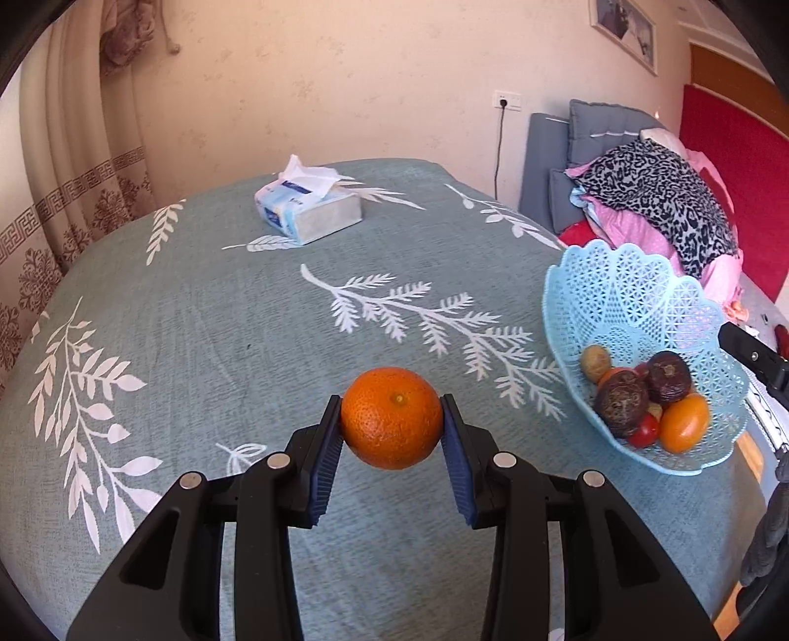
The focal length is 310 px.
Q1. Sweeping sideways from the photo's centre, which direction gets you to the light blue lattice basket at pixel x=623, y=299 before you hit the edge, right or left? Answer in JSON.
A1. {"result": "right"}

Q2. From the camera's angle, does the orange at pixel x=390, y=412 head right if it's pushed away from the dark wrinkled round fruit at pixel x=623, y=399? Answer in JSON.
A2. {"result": "no"}

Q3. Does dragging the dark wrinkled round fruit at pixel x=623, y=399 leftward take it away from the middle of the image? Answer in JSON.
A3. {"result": "no"}

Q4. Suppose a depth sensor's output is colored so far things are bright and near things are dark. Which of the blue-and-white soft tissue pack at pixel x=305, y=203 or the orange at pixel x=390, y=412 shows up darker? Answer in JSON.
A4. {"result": "the orange"}

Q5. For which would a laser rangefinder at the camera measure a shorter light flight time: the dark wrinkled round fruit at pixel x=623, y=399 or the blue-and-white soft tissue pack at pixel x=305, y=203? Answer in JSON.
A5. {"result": "the dark wrinkled round fruit"}

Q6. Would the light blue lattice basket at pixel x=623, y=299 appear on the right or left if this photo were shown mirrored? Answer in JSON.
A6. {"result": "left"}

